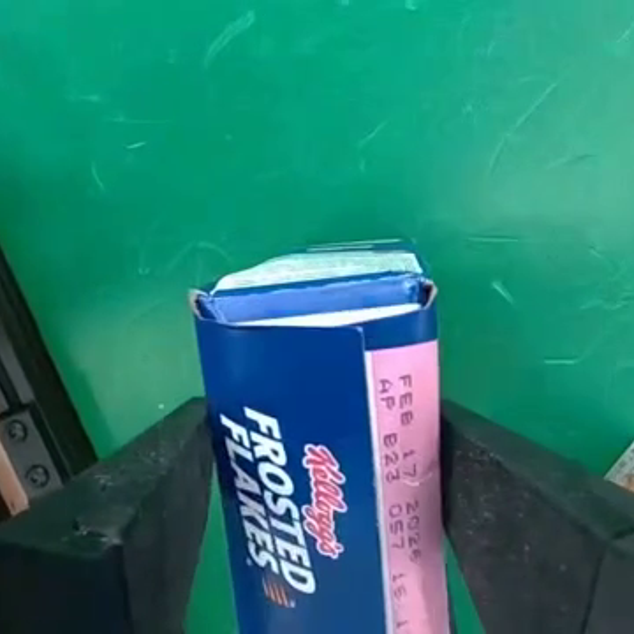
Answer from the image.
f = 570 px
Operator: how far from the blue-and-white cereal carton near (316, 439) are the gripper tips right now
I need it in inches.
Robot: 0.8
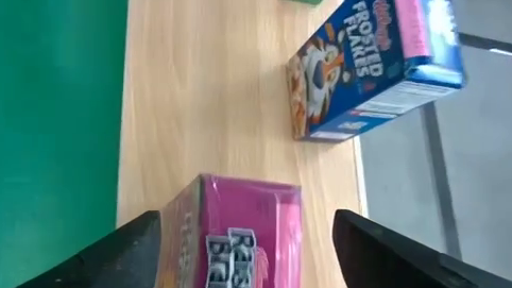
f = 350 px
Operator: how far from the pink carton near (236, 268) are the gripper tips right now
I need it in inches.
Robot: 0.6
